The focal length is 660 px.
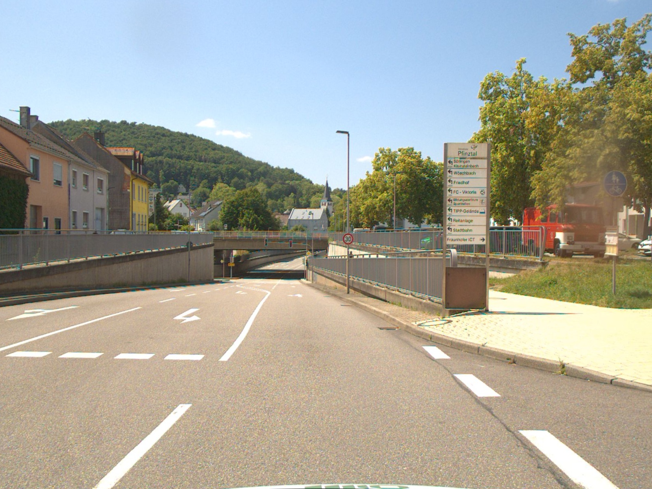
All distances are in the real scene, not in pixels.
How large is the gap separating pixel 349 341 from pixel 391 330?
2.55m

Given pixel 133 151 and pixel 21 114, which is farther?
pixel 133 151

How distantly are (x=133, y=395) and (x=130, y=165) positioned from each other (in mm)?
70304

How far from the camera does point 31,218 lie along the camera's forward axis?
4209 cm

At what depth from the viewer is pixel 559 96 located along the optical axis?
2628 centimetres

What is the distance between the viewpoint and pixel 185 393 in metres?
7.20

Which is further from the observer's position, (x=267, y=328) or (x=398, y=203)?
(x=398, y=203)

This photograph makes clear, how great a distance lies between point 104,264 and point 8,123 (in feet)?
72.2

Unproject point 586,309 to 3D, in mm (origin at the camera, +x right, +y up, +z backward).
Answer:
(5754, -1363, -14582)

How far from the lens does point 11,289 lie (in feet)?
70.0

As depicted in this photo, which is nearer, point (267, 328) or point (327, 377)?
point (327, 377)

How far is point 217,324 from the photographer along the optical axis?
48.9 feet

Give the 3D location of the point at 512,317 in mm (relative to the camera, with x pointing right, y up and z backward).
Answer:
(3849, -1434, -13615)

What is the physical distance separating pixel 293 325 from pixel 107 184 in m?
51.1

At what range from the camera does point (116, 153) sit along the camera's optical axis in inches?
2893

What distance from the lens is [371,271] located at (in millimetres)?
29432

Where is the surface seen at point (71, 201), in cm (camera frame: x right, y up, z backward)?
(-1931, 309, -4967)

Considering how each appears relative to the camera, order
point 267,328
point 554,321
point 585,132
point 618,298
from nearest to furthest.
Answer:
point 554,321 → point 267,328 → point 618,298 → point 585,132

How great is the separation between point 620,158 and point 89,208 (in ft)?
143

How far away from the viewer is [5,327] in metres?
13.1

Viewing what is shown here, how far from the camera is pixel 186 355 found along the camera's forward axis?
391 inches

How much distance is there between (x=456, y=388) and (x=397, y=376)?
112 centimetres

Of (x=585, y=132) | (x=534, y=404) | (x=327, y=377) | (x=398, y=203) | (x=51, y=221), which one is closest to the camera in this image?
(x=534, y=404)
